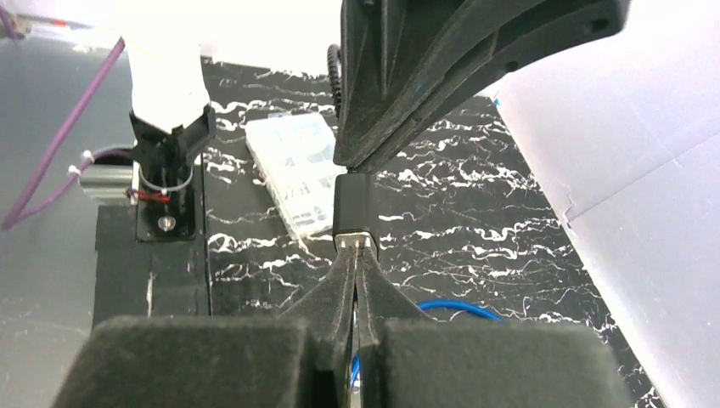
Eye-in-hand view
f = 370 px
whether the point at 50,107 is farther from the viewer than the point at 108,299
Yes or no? yes
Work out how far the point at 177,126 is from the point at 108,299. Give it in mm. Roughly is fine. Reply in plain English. Somewhere around 213 millimeters.
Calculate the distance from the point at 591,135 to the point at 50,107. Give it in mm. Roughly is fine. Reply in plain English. 941 millimeters or so.
